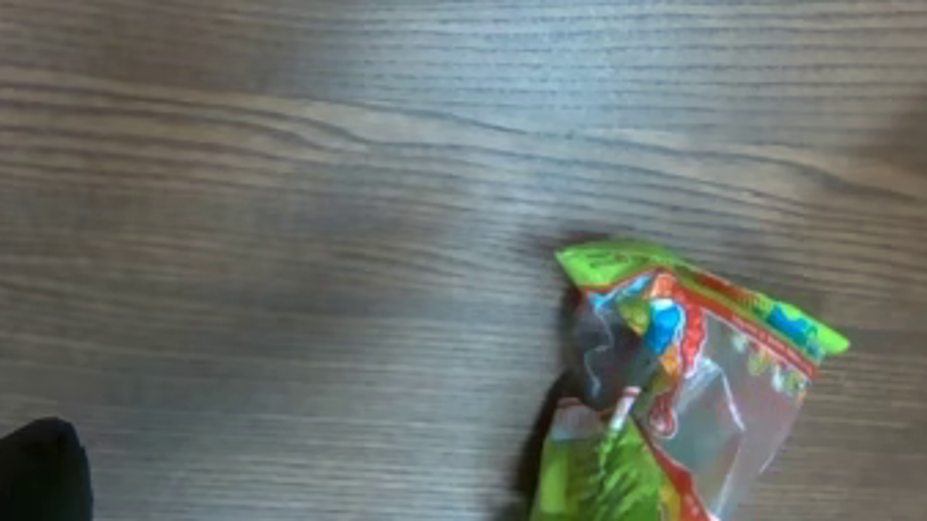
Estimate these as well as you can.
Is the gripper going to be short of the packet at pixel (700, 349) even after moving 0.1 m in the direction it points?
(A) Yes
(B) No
A

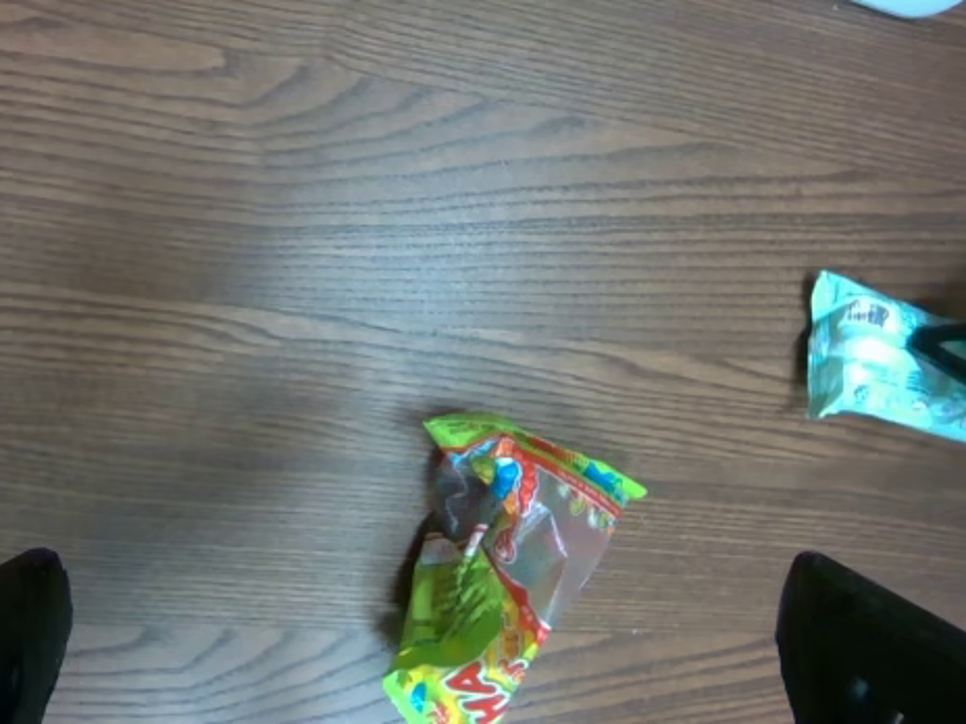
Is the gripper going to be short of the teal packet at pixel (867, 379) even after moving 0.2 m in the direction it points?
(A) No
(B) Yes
B

